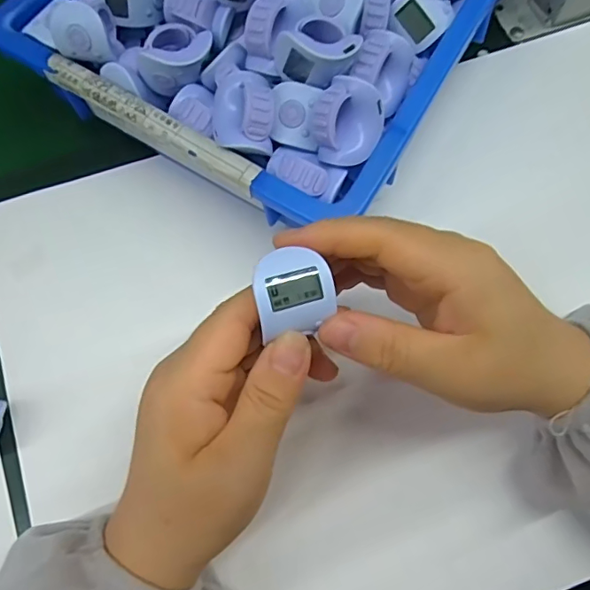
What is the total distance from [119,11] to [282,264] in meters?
0.196

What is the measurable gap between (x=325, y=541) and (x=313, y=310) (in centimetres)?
14.0

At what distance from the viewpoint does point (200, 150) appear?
264mm

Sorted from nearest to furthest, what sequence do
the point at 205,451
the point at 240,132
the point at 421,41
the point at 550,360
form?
the point at 205,451 → the point at 550,360 → the point at 240,132 → the point at 421,41

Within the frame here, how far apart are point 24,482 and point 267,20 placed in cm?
26.8

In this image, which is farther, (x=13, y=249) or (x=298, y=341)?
(x=13, y=249)

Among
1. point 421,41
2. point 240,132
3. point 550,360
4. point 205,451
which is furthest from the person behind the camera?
point 421,41

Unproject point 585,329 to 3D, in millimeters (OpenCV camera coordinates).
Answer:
(130, 16, 232)

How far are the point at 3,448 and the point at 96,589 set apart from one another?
122 mm

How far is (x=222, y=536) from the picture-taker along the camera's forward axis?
195 millimetres

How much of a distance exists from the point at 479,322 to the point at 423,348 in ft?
0.078

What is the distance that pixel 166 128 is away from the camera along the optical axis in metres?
0.269

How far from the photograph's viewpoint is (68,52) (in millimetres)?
282

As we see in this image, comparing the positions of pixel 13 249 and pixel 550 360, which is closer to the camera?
pixel 550 360

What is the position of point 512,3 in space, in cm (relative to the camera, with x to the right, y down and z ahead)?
(15.8, -21.3, 37.8)

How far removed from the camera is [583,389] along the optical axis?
0.706 ft

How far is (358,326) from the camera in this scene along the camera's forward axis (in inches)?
7.89

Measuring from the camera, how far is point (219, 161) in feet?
0.857

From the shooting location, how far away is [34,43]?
0.976 feet

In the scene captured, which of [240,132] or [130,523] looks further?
[240,132]

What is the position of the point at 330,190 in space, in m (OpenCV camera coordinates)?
(0.018, -0.053, 0.262)

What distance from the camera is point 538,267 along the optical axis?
51.9 cm

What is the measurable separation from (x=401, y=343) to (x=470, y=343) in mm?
28
